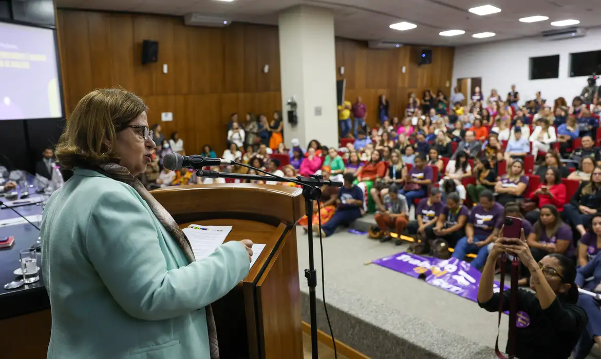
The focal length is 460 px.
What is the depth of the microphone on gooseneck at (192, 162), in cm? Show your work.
Opposite edges: (162, 161), (230, 161)
Physical size ~ 19.0 cm
Size in pixels = 230 - 162 = 68 px
Depth = focal length * physical size / size in pixels = 460 * 19.0 / 68 = 128.5 cm
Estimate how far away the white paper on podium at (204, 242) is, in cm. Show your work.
Opposite edges: (182, 230), (231, 230)
Physical size ~ 14.9 cm
Size in pixels = 231 - 182 = 49 px
Depth = focal length * physical size / size in pixels = 460 * 14.9 / 49 = 139.9 cm
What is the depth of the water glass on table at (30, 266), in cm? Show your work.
Opposite edges: (26, 249), (32, 283)
Physical size ~ 11.6 cm
Size in pixels = sqrt((32 - 26)**2 + (283 - 249)**2) = 35 px
Depth = focal length * physical size / size in pixels = 460 * 11.6 / 35 = 152.5 cm
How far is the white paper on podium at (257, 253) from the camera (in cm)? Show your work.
Opposite edges: (264, 244), (249, 268)
Physical size ~ 8.2 cm
Size in pixels = sqrt((264 - 249)**2 + (268 - 244)**2) = 28 px
Depth = focal length * physical size / size in pixels = 460 * 8.2 / 28 = 134.7 cm
